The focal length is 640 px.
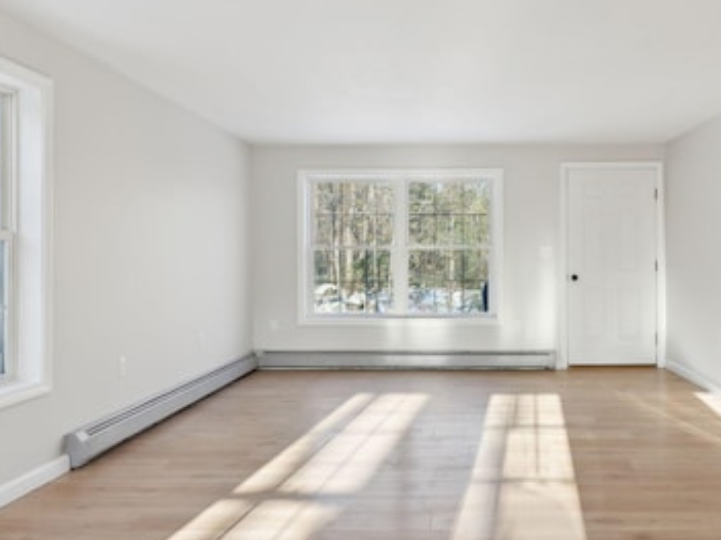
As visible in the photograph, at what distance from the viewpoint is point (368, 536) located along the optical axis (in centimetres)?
265

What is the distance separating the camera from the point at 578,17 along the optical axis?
294 cm

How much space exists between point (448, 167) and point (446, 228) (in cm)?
63

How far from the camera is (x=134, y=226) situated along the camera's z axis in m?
4.41

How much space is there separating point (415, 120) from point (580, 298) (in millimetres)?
2520

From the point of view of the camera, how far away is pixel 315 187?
6.75 meters

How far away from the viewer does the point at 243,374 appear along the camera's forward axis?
6.35 m

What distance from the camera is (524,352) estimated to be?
627cm

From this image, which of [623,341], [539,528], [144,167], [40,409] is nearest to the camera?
[539,528]

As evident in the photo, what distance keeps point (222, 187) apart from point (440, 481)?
3.66 meters

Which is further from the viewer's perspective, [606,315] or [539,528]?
[606,315]

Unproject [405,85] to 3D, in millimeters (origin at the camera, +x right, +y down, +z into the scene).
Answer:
(319, -1234, 4237)

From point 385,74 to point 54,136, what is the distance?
187cm

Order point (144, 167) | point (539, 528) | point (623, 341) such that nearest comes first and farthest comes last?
point (539, 528), point (144, 167), point (623, 341)

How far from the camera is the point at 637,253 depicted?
6.13 meters

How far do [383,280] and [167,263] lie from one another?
241 cm

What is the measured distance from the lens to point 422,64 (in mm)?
3769

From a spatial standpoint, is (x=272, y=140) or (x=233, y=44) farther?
(x=272, y=140)

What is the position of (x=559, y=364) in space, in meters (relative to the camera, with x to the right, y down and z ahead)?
(2.02, 0.96, 6.20)

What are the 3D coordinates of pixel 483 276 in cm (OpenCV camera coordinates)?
(130, 6, 647)

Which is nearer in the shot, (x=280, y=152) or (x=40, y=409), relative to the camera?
(x=40, y=409)

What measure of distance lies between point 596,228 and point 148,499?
4744 millimetres

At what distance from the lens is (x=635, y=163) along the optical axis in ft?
19.9
